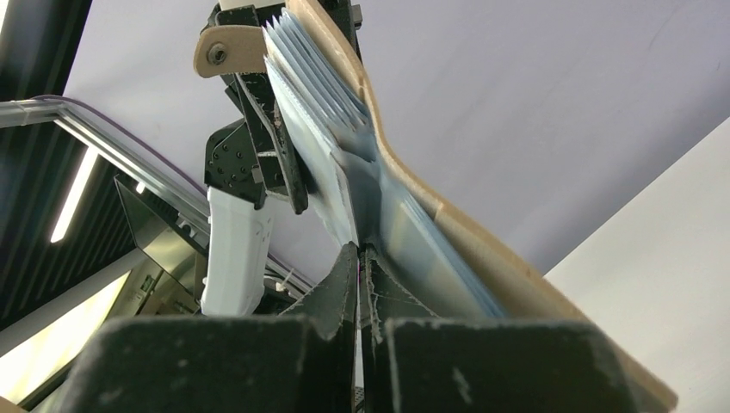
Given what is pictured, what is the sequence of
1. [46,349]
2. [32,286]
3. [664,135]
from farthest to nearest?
1. [46,349]
2. [32,286]
3. [664,135]

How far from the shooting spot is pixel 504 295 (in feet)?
0.342

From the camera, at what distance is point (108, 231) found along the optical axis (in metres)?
3.808

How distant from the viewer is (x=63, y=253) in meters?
3.401

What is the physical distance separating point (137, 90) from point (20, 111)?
0.631 ft

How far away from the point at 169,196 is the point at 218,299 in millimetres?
419

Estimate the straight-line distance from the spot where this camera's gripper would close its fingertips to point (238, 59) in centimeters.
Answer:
12.1

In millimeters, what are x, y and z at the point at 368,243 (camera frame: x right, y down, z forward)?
(2, 14, 144)

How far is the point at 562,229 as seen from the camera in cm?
65.7

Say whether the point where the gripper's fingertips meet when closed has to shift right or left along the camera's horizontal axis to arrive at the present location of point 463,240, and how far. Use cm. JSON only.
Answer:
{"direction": "right", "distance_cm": 3.1}

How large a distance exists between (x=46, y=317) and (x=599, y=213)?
15.095 feet

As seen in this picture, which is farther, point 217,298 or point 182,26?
point 182,26

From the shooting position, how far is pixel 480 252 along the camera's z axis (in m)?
0.105

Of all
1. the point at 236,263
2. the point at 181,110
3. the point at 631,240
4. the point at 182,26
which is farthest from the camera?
the point at 181,110

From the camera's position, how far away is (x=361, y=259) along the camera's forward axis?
124 mm

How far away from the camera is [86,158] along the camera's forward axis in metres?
2.991

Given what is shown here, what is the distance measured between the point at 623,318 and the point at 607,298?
1.75 inches

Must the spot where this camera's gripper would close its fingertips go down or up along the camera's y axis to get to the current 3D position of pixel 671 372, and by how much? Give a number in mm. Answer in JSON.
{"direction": "down", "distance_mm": 150}

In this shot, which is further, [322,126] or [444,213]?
[322,126]

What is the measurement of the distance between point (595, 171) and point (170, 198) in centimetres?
78.7

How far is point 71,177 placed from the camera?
295.6 cm

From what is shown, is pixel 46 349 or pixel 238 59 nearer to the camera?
pixel 238 59

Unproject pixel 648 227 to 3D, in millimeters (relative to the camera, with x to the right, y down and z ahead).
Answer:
(398, 27, 515)

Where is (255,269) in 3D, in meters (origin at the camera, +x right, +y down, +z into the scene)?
(-0.117, 0.067, 0.404)

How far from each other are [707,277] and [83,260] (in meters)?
4.653

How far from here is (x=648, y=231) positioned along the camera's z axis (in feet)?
1.674

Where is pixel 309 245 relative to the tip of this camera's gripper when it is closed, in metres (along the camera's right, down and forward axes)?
(-0.106, 0.059, 0.601)
